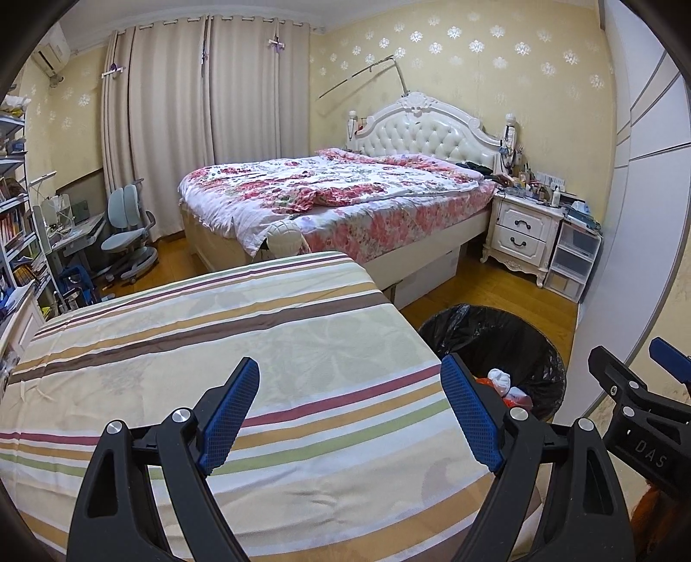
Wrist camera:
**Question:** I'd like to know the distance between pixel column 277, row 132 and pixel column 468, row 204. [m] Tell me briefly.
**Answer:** Just about 2.44 m.

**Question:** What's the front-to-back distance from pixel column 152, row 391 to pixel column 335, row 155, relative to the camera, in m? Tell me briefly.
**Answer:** Something like 2.11 m.

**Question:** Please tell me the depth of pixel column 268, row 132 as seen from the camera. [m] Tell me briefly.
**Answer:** About 2.58 m from the camera.

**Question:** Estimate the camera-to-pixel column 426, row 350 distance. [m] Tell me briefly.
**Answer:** Somewhere near 0.29 m.

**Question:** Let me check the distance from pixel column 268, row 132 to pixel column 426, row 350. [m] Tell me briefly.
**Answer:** 3.16 m

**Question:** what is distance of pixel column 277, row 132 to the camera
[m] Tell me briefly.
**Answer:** Pixel column 277, row 132 sits about 2.65 m away.

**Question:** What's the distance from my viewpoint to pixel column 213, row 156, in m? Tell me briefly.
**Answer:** The depth is 2.29 m.

